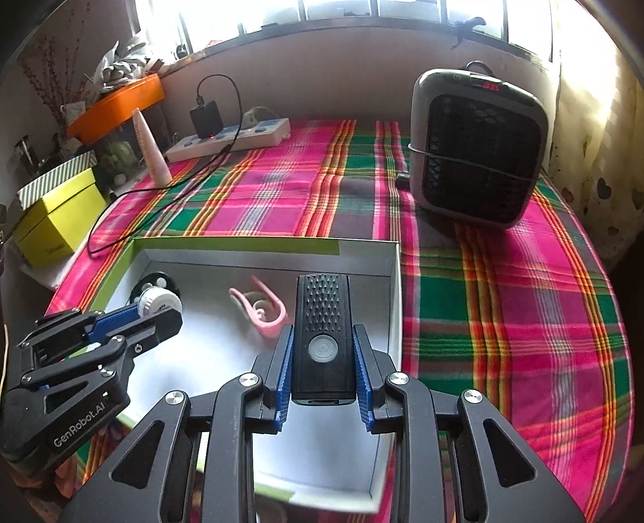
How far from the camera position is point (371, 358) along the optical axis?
92mm

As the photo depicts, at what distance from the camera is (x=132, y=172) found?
0.418 m

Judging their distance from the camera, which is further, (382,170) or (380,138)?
(380,138)

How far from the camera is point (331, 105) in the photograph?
0.424 metres

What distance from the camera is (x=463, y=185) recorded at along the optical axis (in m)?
0.168

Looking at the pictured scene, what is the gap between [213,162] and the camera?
1.159 feet

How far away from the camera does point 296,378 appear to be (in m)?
0.097

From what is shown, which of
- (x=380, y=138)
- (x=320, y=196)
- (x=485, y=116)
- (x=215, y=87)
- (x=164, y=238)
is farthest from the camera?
(x=215, y=87)

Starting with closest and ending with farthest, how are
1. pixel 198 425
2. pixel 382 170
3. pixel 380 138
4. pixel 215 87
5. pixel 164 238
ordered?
pixel 198 425 → pixel 164 238 → pixel 382 170 → pixel 380 138 → pixel 215 87

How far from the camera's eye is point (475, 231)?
0.630ft

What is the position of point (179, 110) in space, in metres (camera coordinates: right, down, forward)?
(-0.353, -0.401, 0.451)

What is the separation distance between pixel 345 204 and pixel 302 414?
0.608ft

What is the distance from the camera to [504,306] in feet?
0.476

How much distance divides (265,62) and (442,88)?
436mm

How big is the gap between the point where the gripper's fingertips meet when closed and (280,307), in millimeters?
34

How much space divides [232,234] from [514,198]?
0.254 m

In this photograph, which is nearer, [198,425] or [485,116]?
[198,425]

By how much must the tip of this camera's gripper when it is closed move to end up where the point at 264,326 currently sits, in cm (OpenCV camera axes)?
(-3.4, -0.3, 1.2)

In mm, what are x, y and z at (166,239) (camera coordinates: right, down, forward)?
(-134, -26, 186)

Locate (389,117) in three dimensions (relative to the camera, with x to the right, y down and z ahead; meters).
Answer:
(0.136, -0.300, 0.407)

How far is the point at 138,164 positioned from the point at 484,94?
0.634 m

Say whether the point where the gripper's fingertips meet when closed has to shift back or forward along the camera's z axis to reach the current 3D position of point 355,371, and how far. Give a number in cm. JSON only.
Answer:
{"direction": "back", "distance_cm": 3.2}

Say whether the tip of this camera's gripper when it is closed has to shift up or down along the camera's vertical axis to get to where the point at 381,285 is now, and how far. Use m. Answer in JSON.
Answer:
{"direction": "up", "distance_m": 0.025}

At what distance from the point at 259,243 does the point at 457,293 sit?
145 millimetres

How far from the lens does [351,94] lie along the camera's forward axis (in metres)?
0.399

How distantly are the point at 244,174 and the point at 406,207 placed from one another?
208mm

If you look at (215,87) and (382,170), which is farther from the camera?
(215,87)
